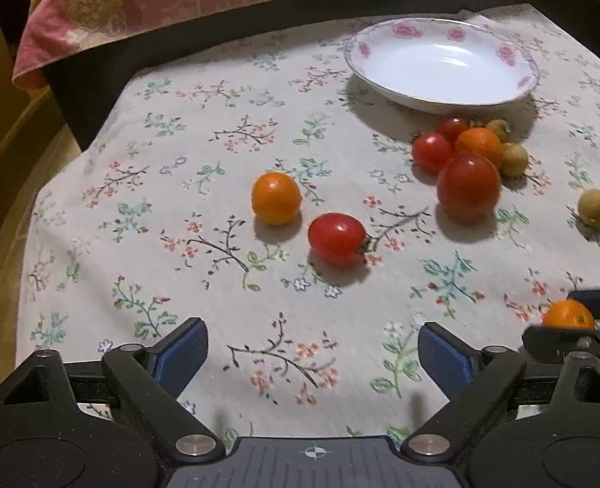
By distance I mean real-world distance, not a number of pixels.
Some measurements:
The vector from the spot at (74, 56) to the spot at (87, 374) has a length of 0.469 meters.
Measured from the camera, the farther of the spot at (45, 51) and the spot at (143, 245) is the spot at (45, 51).
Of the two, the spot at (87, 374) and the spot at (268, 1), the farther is the spot at (268, 1).
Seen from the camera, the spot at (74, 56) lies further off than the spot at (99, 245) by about 0.142 meters.
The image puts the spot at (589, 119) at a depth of 0.286 meters.
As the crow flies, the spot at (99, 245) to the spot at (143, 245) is 0.036 meters.
